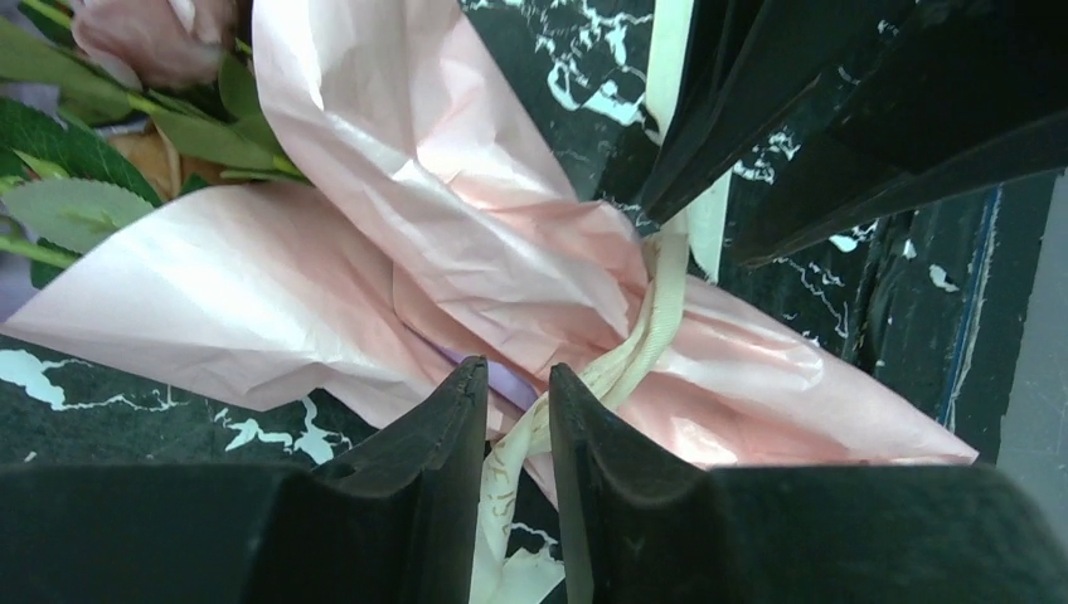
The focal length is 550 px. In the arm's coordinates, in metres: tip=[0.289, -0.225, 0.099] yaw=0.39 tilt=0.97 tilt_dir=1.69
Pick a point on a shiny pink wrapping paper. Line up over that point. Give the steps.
Shiny pink wrapping paper: pixel (268, 292)
Where the gripper would land: (446, 358)
Gap right in the picture: about -0.063 m
Gap up in the picture: about 0.022 m
Picture right, in the arm's axes = (cos(yaw), sin(yaw)) = (cos(0.39), sin(0.39)) = (0.925, 0.380)
Picture up, in the arm's axes = (-sin(yaw), cos(yaw)) = (-0.380, 0.925)
Move = gap right * picture right + gap up * picture up = -0.063 * (0.925, 0.380) + 0.022 * (-0.380, 0.925) = (-0.067, -0.004) m
Goal = tip + move = (0.289, -0.225) + (-0.067, -0.004) = (0.222, -0.229) m
Distance to move = sqrt((-0.067)^2 + (-0.004)^2) = 0.067 m
Already lined up (within 0.02 m)? 0.067 >= 0.02, so no
